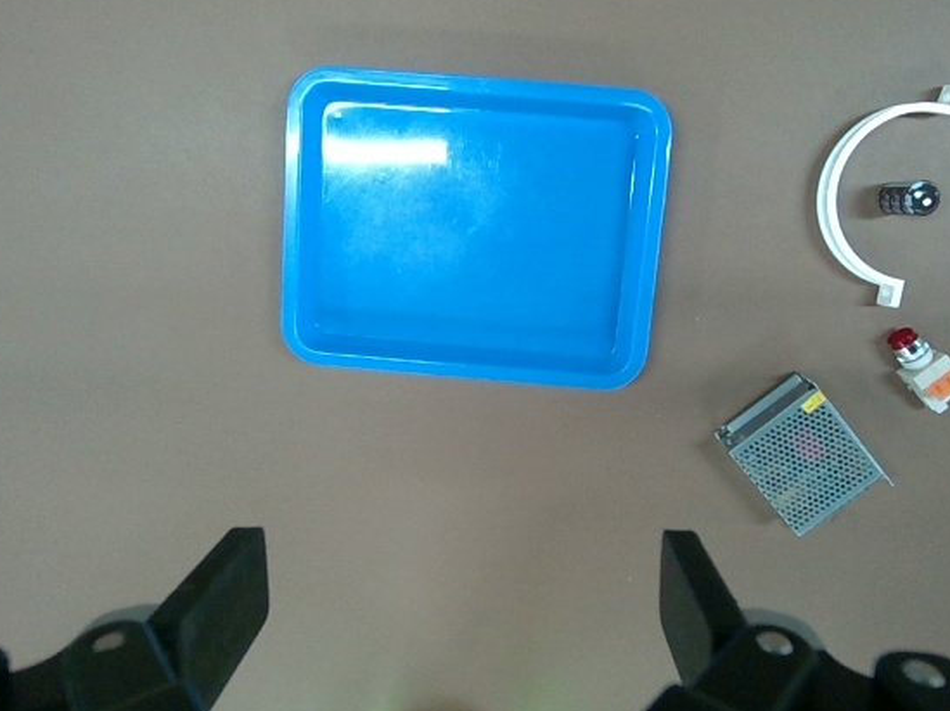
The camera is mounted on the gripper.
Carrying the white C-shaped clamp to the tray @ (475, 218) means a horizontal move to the left in the frame.
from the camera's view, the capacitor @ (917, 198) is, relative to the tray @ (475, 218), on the right.
